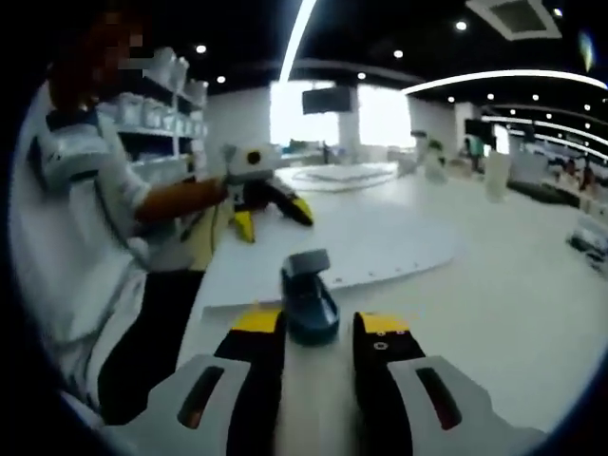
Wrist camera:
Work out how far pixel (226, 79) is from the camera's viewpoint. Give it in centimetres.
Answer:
The depth is 327.1 centimetres.
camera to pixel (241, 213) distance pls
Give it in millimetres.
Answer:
Maybe 261 millimetres.
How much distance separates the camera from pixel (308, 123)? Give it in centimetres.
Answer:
It's 404.4 centimetres away.
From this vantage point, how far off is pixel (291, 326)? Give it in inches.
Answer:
Close to 4.1 inches.
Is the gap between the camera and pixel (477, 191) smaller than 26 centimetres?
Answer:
No
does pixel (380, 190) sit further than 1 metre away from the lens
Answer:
No
